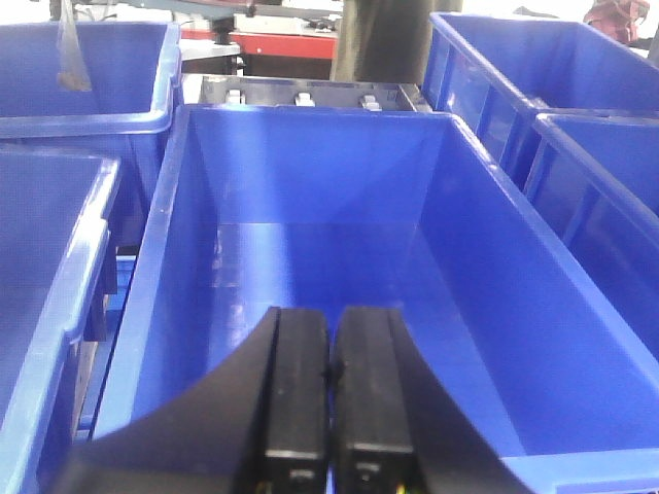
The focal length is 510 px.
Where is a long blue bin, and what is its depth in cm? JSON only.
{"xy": [331, 210], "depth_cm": 69.9}
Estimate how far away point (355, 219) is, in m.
0.712
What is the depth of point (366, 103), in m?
1.035
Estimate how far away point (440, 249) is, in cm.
65.5
